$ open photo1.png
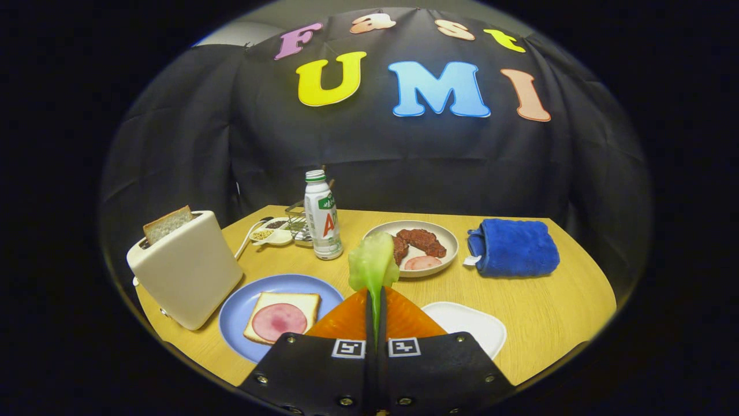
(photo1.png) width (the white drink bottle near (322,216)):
0.065 m
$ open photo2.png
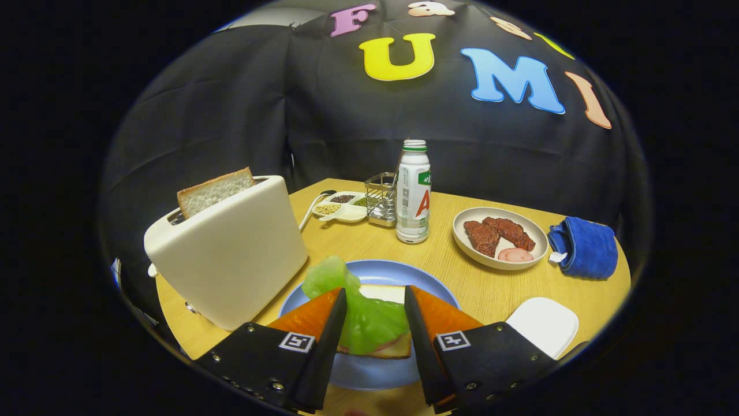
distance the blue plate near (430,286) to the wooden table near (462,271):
0.090 m
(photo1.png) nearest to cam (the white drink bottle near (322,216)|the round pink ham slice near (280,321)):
The round pink ham slice
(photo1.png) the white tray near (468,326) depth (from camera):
0.195 m
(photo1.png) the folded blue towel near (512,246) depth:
0.289 m
